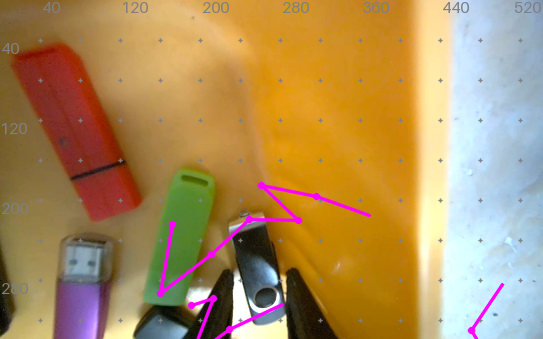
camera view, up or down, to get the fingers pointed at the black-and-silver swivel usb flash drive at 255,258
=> Up.
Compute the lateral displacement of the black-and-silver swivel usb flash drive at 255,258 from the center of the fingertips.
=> Left: 0.2 inches.
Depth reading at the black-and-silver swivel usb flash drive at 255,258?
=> 3.5 inches.
